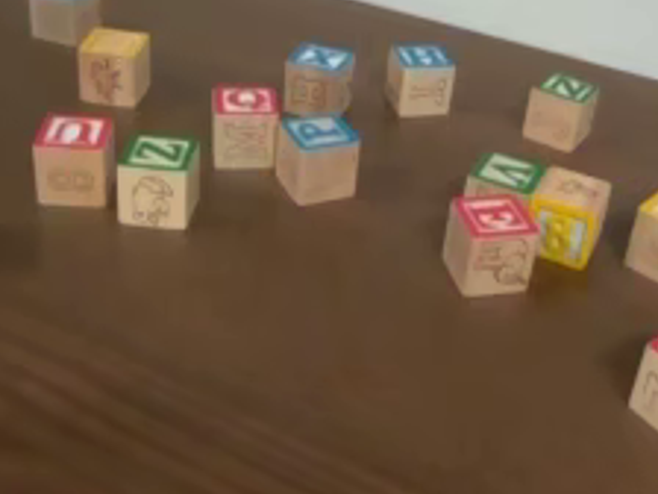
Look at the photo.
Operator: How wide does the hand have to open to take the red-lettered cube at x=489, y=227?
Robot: 0.038 meters
